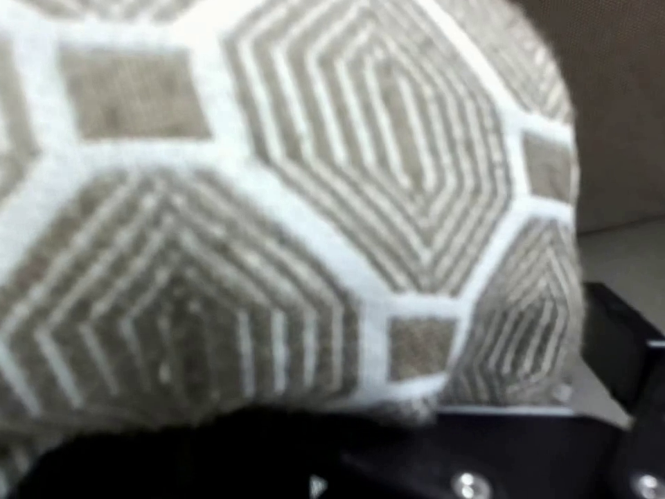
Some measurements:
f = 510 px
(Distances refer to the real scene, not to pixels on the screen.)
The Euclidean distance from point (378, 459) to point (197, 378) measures thirty millimetres.
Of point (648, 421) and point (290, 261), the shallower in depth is point (290, 261).
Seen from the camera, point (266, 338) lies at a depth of sixty-seven millimetres.
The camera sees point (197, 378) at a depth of sixty-eight millimetres.
